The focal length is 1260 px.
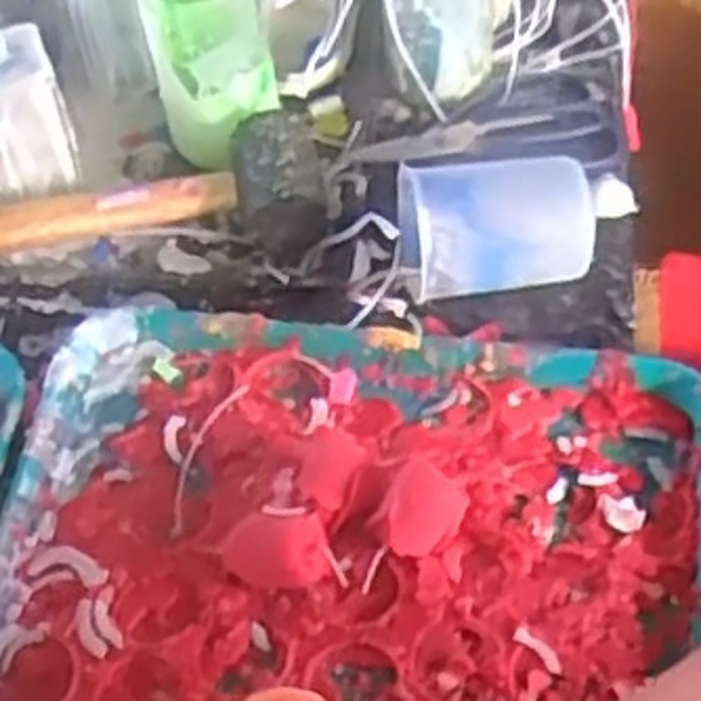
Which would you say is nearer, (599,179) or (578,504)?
(578,504)

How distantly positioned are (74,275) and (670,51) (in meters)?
0.736

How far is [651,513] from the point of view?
614 mm

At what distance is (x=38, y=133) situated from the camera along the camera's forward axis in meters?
0.706

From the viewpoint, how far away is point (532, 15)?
78.6 centimetres

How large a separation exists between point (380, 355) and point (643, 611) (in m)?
0.187

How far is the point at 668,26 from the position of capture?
120.3 cm

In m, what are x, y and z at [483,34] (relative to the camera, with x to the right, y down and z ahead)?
(0.080, -0.189, 0.763)

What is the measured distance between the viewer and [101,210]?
70.8 centimetres

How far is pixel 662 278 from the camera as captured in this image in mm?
960

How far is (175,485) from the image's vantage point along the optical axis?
2.079 ft

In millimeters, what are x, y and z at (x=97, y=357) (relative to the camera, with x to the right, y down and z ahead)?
(-135, 4, 675)

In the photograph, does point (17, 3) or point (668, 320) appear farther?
point (668, 320)

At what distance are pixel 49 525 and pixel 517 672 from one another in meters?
0.239

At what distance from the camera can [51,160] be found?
2.360ft

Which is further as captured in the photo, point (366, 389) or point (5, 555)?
point (366, 389)

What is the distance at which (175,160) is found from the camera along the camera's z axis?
77.4cm

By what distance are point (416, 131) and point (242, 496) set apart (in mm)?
270

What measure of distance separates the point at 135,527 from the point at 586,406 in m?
0.237

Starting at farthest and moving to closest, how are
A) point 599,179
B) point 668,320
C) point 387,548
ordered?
point 668,320, point 599,179, point 387,548

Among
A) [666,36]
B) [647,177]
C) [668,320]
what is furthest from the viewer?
[647,177]

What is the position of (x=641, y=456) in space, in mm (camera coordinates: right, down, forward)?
(146, 53, 637)

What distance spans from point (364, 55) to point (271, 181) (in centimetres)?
19.8
